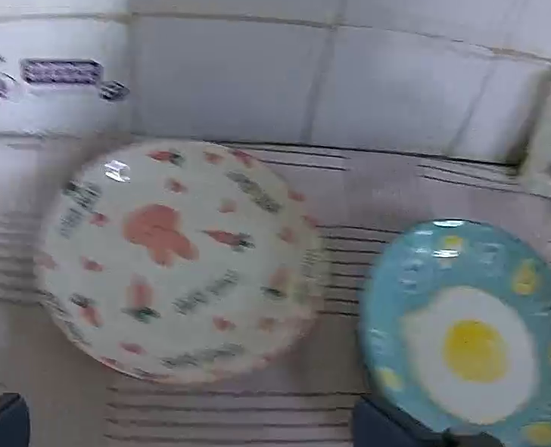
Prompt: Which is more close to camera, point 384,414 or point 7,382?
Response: Point 384,414.

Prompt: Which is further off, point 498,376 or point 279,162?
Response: Point 279,162.

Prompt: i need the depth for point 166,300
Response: ~387 millimetres.

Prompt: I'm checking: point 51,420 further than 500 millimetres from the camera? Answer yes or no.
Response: No.

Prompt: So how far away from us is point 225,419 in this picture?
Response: ~348 millimetres.

